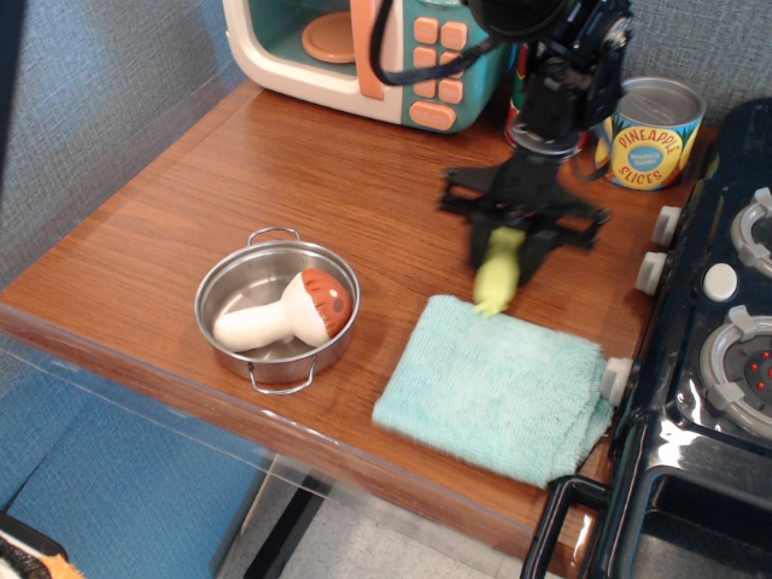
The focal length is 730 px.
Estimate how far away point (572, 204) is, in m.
0.443
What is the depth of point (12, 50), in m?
0.143
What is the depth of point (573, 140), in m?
0.409
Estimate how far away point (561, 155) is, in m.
0.402
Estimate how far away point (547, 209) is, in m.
0.436
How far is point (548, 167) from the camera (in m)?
0.416
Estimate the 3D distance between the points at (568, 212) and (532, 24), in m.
0.159
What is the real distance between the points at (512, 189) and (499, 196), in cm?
0.9
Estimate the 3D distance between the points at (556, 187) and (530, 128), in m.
0.059
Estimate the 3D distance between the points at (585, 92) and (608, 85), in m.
0.012
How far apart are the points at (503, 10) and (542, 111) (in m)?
0.104
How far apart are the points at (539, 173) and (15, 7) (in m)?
0.322
